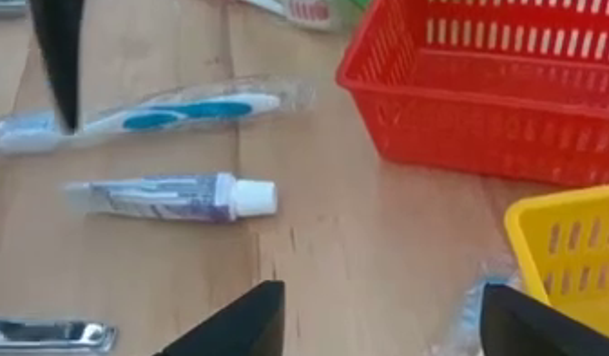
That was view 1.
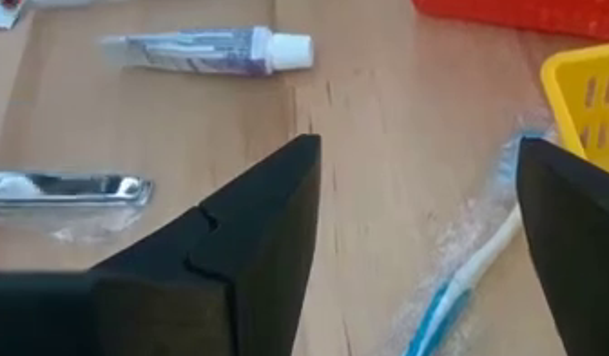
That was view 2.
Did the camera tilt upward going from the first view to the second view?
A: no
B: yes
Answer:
A
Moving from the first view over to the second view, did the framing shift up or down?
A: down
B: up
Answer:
A
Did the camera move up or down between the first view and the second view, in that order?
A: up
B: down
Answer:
B
